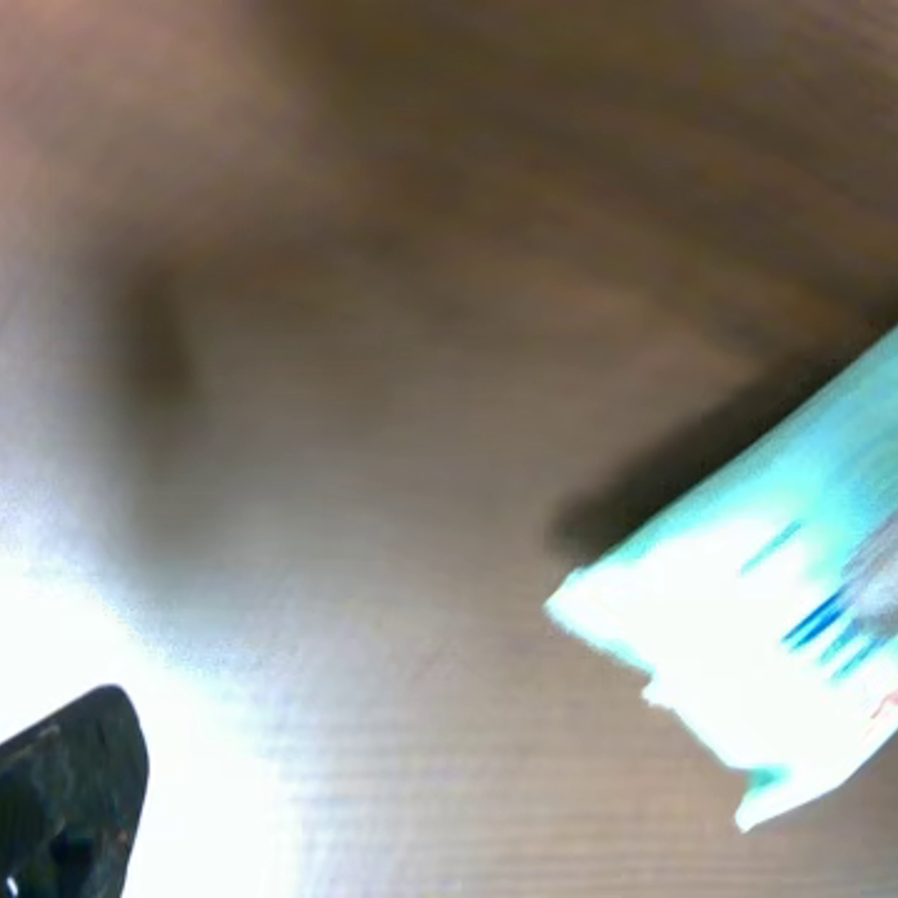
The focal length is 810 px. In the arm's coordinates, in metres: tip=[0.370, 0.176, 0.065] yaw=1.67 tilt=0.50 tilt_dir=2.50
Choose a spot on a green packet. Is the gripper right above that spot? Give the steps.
Green packet: pixel (816, 584)
Spot straight below the gripper: (407, 595)
Offset right in the image ≈ 0.082 m
Offset up in the image ≈ 0.002 m
Image right, in the arm's axes = (cos(yaw), sin(yaw)) = (cos(1.67), sin(1.67)) = (-0.099, 0.995)
Image up, in the arm's axes = (-sin(yaw), cos(yaw)) = (-0.995, -0.099)
Move = offset right · image right + offset up · image up = 0.082 · (-0.099, 0.995) + 0.002 · (-0.995, -0.099) = (-0.010, 0.081) m
New position = tip + move = (0.370, 0.176) + (-0.010, 0.081) = (0.360, 0.257) m
Length of the move = √((-0.010)² + 0.081²) = 0.082 m
Lined up (within 0.02 m)? 0.082 ≥ 0.02, so no
